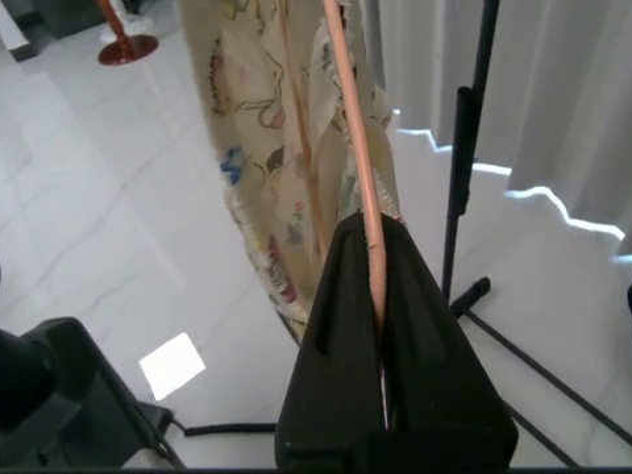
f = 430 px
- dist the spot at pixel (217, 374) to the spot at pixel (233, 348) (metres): 0.1
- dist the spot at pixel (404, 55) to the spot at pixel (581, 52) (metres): 0.6
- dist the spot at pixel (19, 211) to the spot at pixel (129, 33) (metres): 1.6
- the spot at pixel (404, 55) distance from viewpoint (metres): 1.5
